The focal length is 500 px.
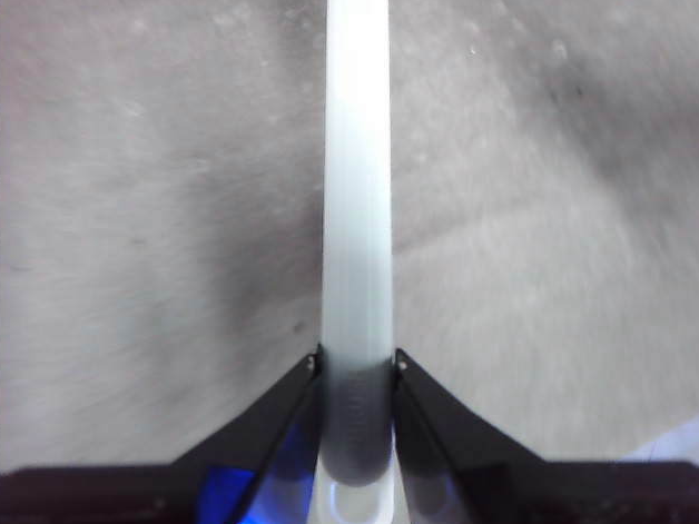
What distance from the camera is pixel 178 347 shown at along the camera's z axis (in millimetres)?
315

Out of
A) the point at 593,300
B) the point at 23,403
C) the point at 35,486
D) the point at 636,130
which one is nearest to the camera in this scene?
the point at 35,486

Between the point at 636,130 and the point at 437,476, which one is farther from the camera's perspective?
the point at 636,130

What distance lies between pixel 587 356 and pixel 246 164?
0.884 ft

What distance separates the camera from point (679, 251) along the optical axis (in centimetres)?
36.5

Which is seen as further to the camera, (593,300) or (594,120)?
(594,120)

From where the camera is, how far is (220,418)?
0.984 ft

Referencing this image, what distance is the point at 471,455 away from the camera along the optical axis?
80mm

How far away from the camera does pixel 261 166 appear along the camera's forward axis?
371 millimetres

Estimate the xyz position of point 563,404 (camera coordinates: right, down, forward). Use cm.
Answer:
(13.5, 9.0, 31.7)

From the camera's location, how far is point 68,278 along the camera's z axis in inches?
12.95

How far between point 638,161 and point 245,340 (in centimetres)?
32.6

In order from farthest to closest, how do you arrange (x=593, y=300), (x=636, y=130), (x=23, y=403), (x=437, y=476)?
(x=636, y=130)
(x=593, y=300)
(x=23, y=403)
(x=437, y=476)

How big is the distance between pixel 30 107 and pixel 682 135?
50.5 centimetres

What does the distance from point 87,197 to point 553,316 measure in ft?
1.077

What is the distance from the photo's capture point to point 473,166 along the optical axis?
383 mm

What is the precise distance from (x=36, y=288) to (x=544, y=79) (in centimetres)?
41.0

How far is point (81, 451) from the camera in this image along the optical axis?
0.288 m

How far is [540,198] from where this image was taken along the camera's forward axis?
0.375 meters

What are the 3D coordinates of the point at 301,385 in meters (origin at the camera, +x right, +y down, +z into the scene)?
(-0.010, 0.027, 0.109)

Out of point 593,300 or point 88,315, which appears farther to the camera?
point 593,300

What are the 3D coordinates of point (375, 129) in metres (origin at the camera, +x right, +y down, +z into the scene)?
(0.006, -0.031, 0.117)

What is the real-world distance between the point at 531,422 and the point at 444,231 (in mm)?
137
